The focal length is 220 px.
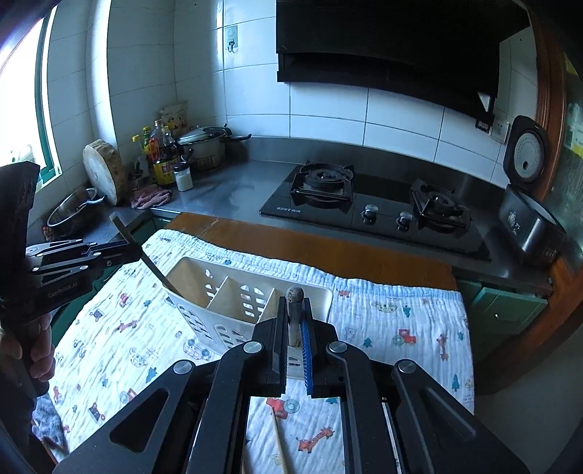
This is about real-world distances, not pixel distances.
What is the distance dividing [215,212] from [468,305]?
0.846 metres

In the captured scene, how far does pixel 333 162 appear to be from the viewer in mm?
923

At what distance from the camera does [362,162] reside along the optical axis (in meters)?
0.879

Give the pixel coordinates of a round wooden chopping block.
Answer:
(102, 175)

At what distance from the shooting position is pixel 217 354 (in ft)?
1.011

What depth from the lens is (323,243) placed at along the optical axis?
52.6cm

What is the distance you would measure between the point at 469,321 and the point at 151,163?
1.367 m

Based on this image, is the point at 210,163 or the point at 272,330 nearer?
the point at 272,330

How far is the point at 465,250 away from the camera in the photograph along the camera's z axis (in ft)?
1.705

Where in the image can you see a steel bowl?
(73, 212)

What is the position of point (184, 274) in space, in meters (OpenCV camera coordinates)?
(-0.139, 0.034, 0.273)

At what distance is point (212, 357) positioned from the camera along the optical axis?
0.304 m

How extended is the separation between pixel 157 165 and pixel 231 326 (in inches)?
32.96

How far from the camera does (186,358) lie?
297mm

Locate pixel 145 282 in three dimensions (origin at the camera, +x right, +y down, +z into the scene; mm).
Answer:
(-320, 74, 419)

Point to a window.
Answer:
(22,91)

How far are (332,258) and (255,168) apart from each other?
0.641 metres

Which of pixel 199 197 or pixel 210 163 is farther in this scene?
pixel 210 163

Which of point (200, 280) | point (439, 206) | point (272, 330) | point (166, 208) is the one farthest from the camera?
point (166, 208)

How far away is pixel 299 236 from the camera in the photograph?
545 millimetres
